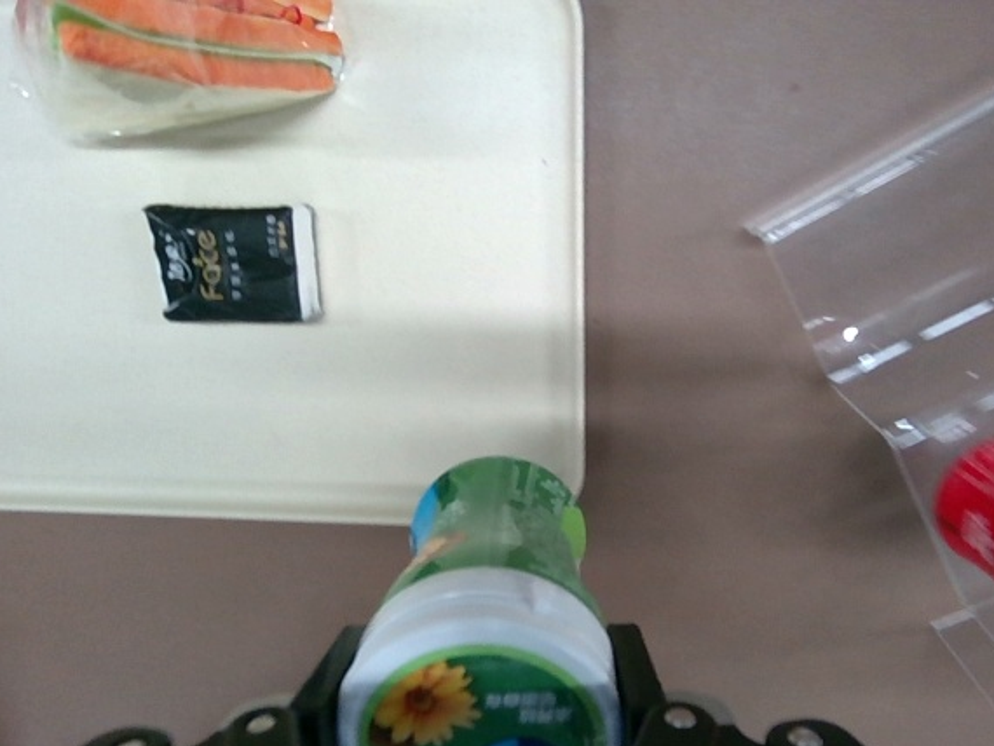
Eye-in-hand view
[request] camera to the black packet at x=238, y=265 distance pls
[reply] About 30.7 cm.
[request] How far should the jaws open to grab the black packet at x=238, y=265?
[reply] About 7.1 cm.
